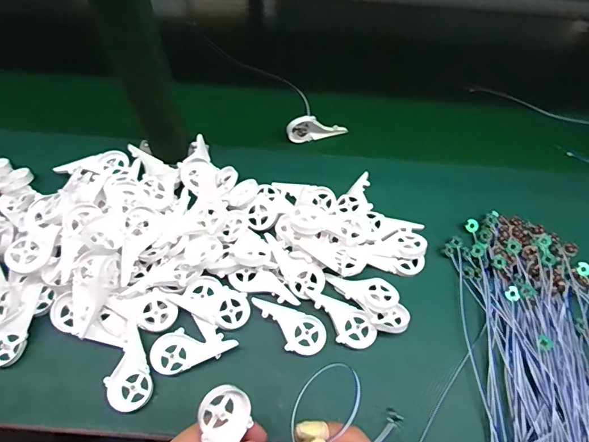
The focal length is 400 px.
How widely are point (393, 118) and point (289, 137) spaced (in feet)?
0.549

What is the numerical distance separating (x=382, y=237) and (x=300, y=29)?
1.271 meters

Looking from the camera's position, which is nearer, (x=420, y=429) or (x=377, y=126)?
(x=420, y=429)

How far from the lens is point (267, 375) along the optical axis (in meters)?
0.452

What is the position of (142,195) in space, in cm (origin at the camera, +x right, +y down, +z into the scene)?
(-18.8, -3.2, 49.9)

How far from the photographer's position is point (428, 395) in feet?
1.487

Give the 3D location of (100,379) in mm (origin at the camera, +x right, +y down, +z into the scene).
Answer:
(-207, 169, 430)

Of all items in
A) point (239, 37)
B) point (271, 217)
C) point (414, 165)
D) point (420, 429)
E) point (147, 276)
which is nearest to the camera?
point (420, 429)

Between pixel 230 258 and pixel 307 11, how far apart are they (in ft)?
4.289

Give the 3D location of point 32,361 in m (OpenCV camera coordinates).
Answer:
(-0.288, 0.154, 0.444)

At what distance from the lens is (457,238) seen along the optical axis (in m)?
0.543

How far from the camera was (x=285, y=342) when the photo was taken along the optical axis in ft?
1.514

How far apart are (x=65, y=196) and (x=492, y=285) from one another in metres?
0.537

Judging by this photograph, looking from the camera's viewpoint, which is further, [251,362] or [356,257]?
[356,257]

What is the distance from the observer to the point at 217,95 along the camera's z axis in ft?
2.188

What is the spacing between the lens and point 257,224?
1.739 ft

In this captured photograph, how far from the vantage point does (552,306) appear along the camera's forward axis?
0.491m

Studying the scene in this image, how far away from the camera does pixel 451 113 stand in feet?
2.112

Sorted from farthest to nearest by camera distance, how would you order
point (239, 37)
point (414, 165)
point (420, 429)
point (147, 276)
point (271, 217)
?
point (239, 37)
point (414, 165)
point (271, 217)
point (147, 276)
point (420, 429)

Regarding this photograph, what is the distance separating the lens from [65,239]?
1.558 ft

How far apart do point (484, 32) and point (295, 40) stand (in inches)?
26.77

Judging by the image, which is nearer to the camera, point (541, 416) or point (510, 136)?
point (541, 416)

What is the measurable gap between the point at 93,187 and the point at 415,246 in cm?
42.1
